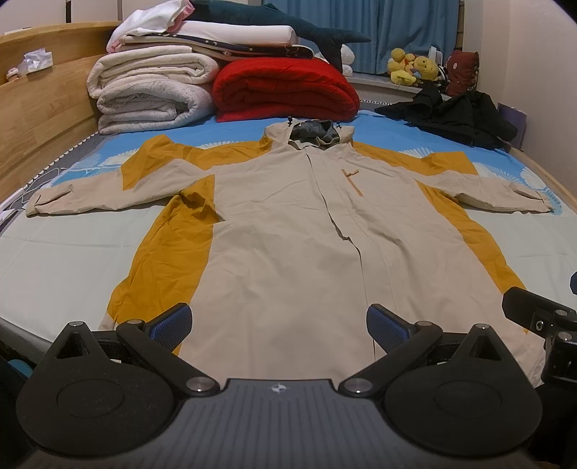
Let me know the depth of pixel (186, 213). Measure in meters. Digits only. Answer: 0.450
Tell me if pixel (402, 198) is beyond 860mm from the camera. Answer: Nope.
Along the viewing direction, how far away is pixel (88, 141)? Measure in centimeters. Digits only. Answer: 91.4
